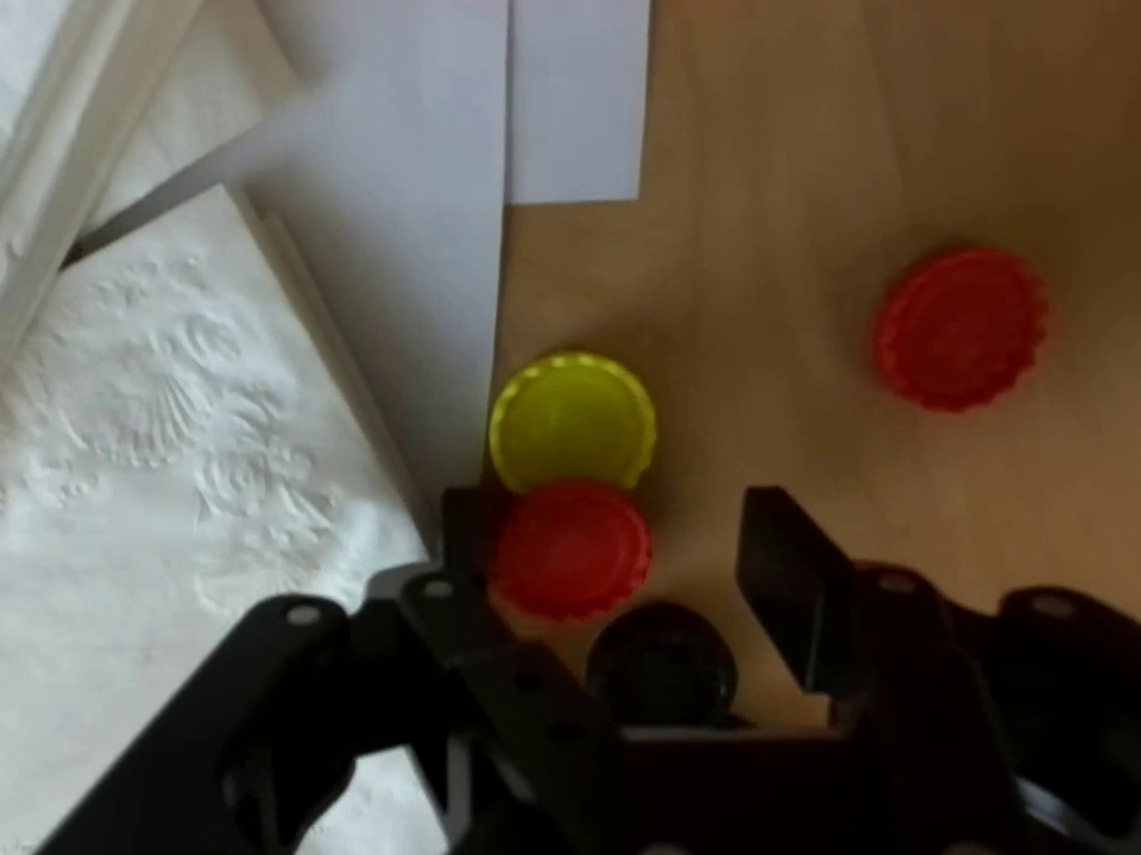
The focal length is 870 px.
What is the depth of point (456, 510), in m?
0.153
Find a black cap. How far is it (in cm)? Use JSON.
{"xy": [662, 665], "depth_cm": 17.8}
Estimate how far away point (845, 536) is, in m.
0.178
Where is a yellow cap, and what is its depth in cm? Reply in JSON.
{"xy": [573, 418], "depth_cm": 16.2}
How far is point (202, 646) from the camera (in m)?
0.161
